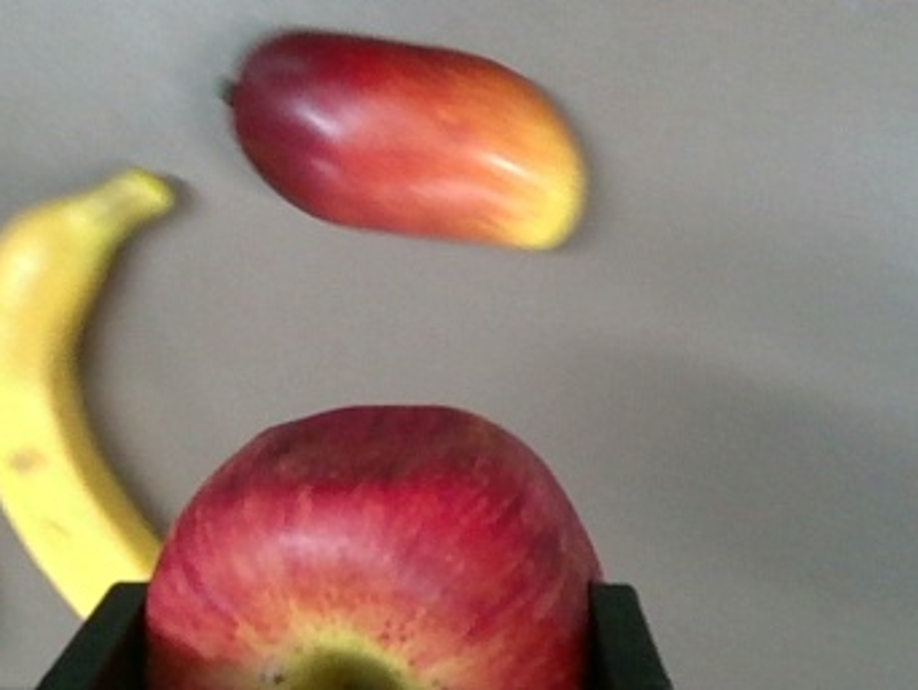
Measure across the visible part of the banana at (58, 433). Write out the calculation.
Real size ~ 13.9 cm
Opposite edges: (53, 580), (68, 196)
Apparent size = sqrt((68 - 53)**2 + (580 - 196)**2) = 384 px
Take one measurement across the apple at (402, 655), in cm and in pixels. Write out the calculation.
Real size ~ 6.0 cm
Opposite edges: (148, 655), (583, 655)
Apparent size = 583 - 148 = 435 px
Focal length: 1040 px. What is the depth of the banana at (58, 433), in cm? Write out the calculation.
Distance from the camera = focal length * real size / apparent size = 1040 * 13.9 / 384 = 37.6 cm
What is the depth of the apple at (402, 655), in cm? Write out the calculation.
Distance from the camera = focal length * real size / apparent size = 1040 * 6.0 / 435 = 14.3 cm
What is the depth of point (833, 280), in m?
0.38
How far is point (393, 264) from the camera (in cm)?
38.9
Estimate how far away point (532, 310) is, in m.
0.39
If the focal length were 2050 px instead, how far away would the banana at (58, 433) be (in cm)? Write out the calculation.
Distance from the camera = focal length * real size / apparent size = 2050 * 13.9 / 384 = 74.2 cm
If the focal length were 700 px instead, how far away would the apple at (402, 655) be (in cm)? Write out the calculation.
Distance from the camera = focal length * real size / apparent size = 700 * 6.0 / 435 = 9.7 cm
